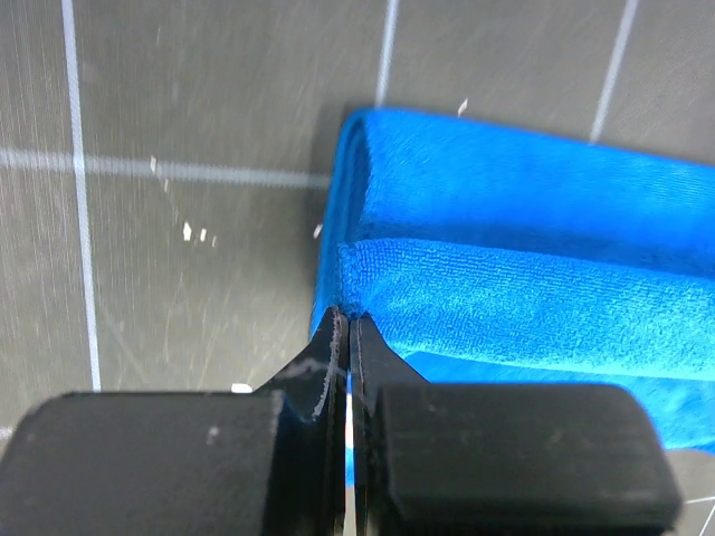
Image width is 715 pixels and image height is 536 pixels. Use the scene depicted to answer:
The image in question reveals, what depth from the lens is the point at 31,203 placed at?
0.149 meters

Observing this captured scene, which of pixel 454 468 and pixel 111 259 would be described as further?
pixel 111 259

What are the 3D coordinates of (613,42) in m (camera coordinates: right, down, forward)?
(0.109, -0.097, 0.185)

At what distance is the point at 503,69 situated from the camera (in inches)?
6.93

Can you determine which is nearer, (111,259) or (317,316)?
(111,259)

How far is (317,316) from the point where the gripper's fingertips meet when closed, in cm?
3.8

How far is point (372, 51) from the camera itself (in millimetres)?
161

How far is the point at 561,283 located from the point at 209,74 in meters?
0.147

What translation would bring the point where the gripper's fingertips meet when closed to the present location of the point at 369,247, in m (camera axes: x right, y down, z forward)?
(0.007, -0.026, -0.002)

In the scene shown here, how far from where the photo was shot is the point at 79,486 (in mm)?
30

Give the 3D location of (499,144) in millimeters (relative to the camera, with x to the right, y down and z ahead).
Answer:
(58, -51, 179)

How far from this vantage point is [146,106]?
148mm

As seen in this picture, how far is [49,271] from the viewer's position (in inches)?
6.19

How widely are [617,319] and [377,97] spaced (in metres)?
0.126

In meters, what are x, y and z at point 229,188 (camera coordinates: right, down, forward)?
(-0.048, -0.031, 0.164)

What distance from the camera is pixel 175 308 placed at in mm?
174

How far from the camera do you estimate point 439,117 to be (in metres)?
0.172

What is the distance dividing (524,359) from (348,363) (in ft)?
0.307

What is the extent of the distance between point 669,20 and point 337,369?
0.212m

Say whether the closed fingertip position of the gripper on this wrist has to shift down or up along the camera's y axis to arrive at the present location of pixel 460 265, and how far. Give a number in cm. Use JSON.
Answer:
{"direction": "up", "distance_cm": 2.0}

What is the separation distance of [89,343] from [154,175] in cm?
7.1

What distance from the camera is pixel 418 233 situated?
0.174m

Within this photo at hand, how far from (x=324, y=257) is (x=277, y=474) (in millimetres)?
144

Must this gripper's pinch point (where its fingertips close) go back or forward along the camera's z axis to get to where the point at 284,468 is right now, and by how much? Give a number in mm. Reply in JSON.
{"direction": "back", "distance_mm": 110}
